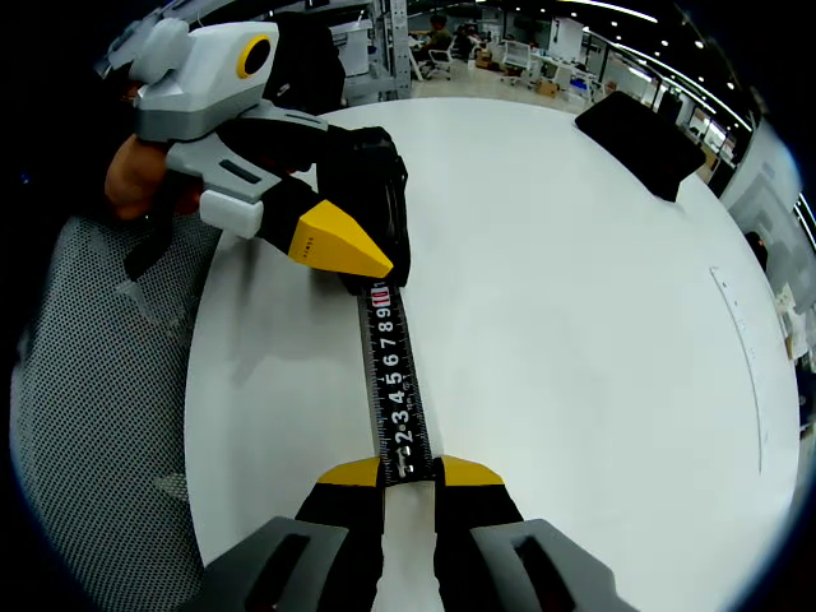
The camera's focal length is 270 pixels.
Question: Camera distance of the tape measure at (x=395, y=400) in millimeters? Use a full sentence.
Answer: Relative to the camera, the tape measure at (x=395, y=400) sits at a depth of 116 millimetres.

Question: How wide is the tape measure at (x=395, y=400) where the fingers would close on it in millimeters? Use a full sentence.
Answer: The tape measure at (x=395, y=400) is approximately 22 millimetres in width.

